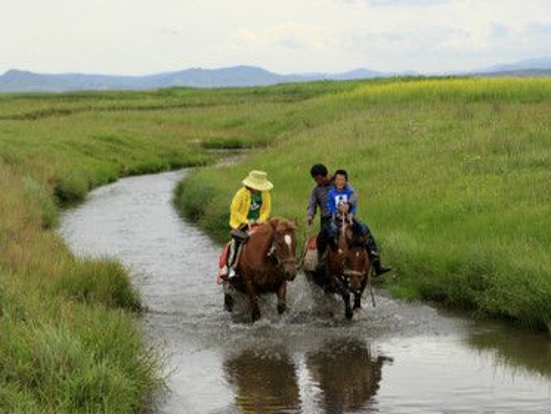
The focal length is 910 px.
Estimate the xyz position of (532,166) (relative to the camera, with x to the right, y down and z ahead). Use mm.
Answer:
(7086, -1122, 24766)

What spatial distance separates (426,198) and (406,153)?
7899mm

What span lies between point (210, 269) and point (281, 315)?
210 inches

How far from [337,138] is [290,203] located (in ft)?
42.9

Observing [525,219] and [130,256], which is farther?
[130,256]

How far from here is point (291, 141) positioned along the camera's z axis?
1625 inches

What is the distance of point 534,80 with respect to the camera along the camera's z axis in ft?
180

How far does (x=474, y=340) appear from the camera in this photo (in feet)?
47.2

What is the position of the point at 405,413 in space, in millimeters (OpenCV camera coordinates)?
(1565, 2484, 10917)

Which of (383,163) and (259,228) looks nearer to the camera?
(259,228)

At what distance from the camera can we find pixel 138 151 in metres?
50.9

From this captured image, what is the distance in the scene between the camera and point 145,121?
6891cm

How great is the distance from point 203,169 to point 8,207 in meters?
15.3

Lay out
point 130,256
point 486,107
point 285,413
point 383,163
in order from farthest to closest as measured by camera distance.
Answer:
point 486,107 → point 383,163 → point 130,256 → point 285,413

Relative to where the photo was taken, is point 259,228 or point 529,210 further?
point 529,210

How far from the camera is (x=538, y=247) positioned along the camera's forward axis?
16498 mm

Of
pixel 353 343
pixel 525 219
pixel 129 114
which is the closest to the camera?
pixel 353 343

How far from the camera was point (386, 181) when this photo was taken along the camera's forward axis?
85.9 feet

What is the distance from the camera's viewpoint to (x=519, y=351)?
13.7m

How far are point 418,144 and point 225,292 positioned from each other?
1673 cm

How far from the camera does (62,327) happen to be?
36.9 ft

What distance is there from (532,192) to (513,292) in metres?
6.44

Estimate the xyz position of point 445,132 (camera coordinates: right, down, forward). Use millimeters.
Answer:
(6424, -2826, 34195)
